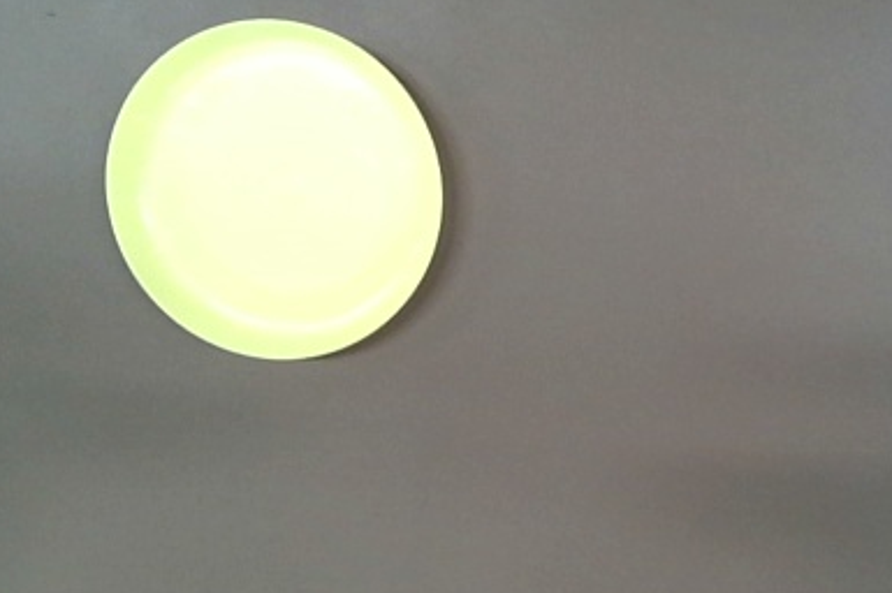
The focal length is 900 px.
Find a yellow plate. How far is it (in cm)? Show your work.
Position in the image: (274, 172)
Opposite edges: (274, 22), (274, 357)
Apparent size = 357 - 22 = 335 px
Real size ~ 18.5 cm
Distance from the camera = focal length * real size / apparent size = 900 * 18.5 / 335 = 49.7 cm
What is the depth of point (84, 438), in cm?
53.2
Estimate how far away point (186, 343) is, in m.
0.521
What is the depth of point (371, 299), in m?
0.507
